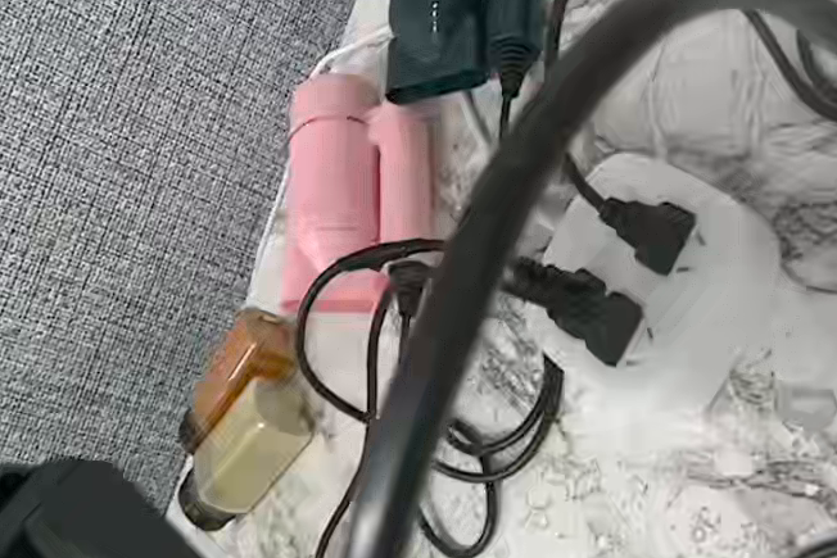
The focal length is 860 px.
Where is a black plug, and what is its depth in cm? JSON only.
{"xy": [591, 313], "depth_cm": 37.4}
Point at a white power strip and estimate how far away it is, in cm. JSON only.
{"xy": [711, 303], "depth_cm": 34.7}
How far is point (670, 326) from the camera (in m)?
0.358
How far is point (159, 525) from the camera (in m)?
0.169
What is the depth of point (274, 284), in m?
0.717
